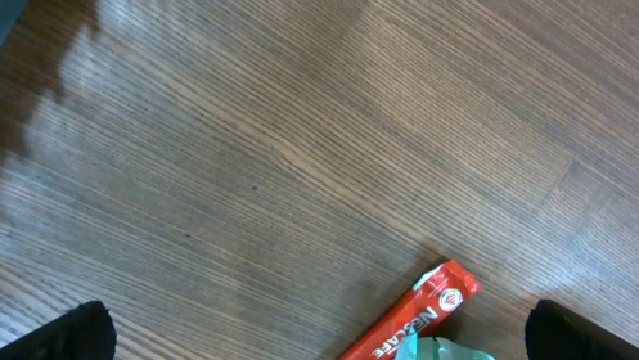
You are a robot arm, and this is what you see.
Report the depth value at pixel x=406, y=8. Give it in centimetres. approx. 22.8 cm
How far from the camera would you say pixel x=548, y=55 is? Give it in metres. approx. 0.245 m
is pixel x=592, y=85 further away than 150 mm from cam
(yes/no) yes
